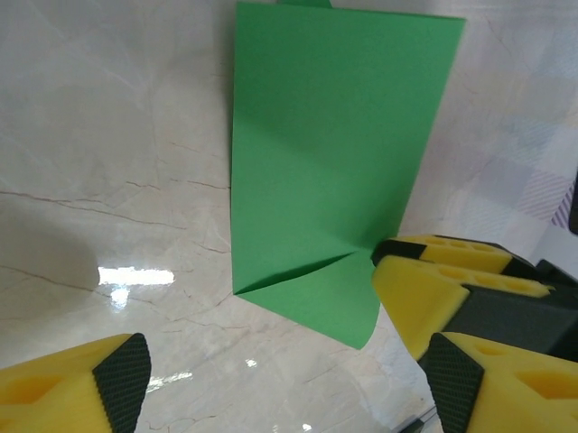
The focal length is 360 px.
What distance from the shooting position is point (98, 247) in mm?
95

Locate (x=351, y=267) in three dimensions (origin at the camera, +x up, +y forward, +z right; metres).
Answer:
(-0.026, 0.182, 0.035)

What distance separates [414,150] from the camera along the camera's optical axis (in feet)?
0.534

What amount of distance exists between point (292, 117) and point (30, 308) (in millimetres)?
92

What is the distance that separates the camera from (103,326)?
0.106 meters

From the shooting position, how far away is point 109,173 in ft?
0.291

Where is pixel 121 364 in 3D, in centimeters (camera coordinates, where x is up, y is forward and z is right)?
(-3.3, 7.9, -3.7)

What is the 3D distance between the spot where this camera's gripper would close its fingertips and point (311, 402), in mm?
169

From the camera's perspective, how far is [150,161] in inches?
3.72

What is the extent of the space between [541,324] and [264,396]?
5.29 inches

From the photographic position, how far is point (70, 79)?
0.247ft

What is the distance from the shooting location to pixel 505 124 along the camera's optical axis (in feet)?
0.860

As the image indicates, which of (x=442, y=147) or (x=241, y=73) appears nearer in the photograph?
(x=241, y=73)

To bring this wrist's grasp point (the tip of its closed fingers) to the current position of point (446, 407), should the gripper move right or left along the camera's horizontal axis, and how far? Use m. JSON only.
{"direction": "right", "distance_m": 0.038}

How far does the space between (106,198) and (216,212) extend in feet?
0.115

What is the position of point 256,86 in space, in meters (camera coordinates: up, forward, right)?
(0.039, 0.104, -0.008)

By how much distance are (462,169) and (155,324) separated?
218 mm

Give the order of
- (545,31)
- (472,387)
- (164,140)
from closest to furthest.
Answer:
(472,387) → (164,140) → (545,31)

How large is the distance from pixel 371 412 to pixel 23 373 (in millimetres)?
350

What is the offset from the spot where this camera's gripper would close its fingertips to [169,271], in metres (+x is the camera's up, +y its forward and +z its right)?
(0.018, 0.021, -0.038)

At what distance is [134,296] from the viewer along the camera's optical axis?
4.28 inches

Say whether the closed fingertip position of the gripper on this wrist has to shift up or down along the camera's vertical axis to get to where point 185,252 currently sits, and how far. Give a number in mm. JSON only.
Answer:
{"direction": "up", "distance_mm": 24}

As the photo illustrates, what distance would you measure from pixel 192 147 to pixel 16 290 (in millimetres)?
57

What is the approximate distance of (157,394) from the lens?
0.438 ft

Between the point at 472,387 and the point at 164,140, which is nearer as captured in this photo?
the point at 472,387

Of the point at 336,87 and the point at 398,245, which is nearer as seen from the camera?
the point at 336,87

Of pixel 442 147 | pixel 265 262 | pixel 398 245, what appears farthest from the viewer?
pixel 442 147
